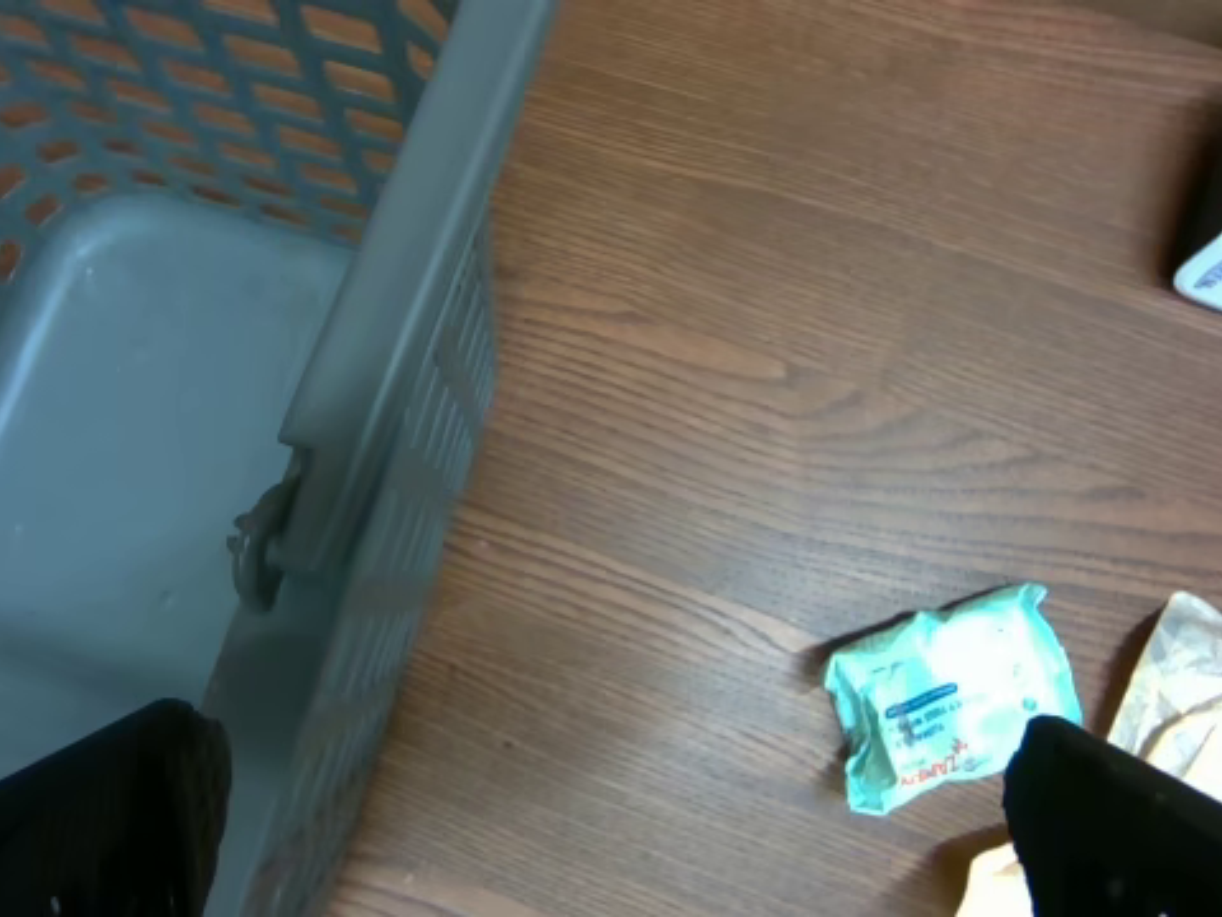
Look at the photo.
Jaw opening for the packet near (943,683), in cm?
7.4 cm

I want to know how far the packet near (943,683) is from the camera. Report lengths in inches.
14.4 in

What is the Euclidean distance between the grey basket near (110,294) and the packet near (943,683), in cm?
43.1 cm

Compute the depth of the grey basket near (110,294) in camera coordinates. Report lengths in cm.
39.8 cm

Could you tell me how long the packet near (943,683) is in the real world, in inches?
4.2 in

